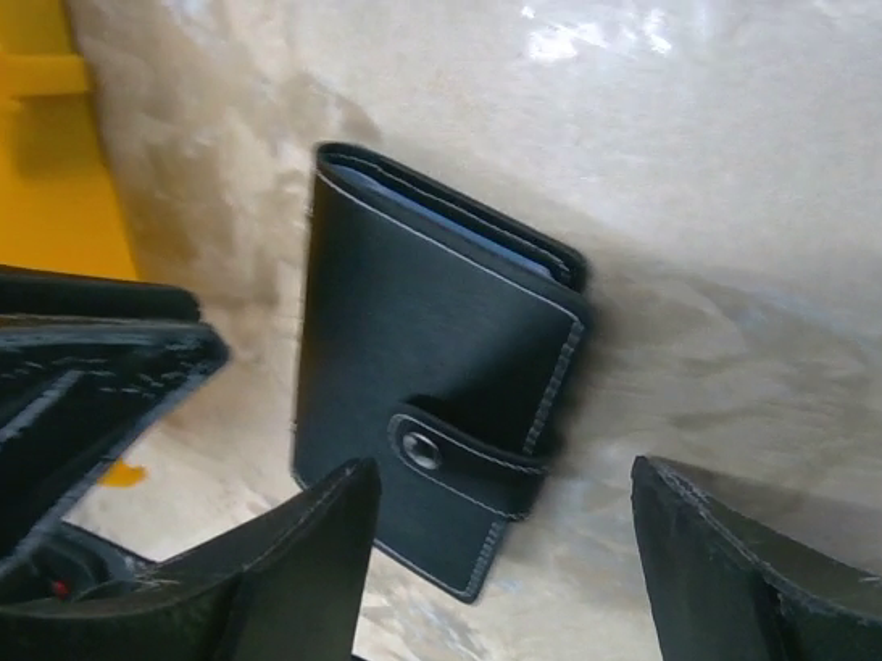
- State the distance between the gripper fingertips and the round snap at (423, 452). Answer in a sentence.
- The straight-line distance between the gripper tips and the round snap at (423, 452) is 2.2 centimetres.
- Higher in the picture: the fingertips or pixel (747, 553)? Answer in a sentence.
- The fingertips are higher in the picture.
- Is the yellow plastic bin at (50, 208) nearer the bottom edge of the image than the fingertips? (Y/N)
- N.
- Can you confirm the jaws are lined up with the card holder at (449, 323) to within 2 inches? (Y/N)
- Y
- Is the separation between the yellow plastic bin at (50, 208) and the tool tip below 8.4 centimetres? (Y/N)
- N
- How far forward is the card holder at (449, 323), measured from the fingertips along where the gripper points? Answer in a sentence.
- The forward offset of the card holder at (449, 323) from the gripper's fingertips along the gripper's axis is 2.0 centimetres.
